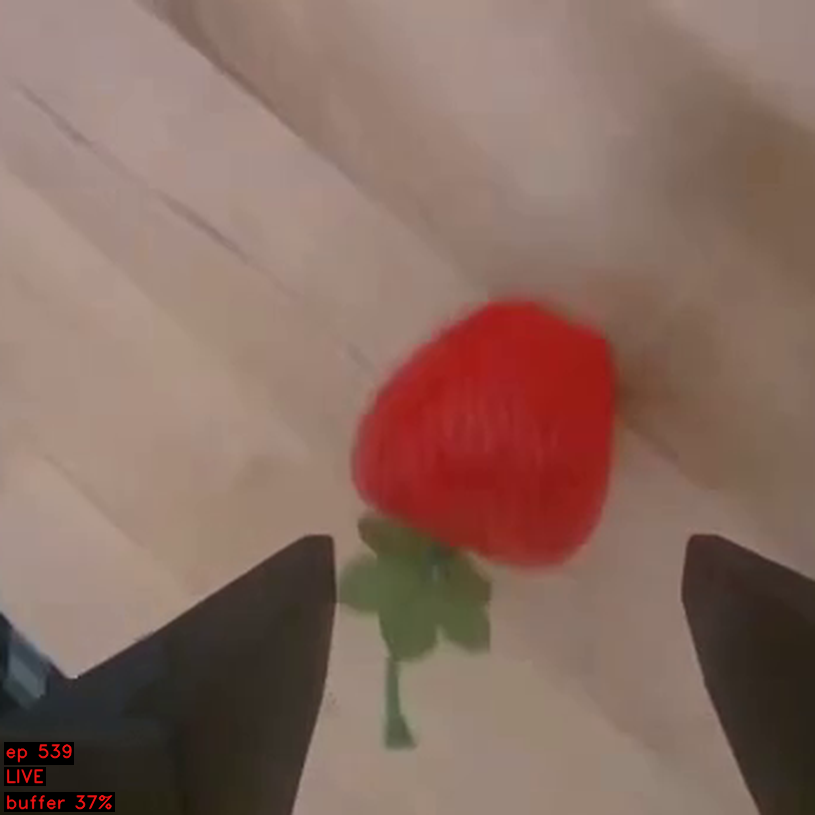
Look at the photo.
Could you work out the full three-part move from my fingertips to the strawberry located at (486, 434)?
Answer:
5 mm left, 17 mm up, 7 mm forward.
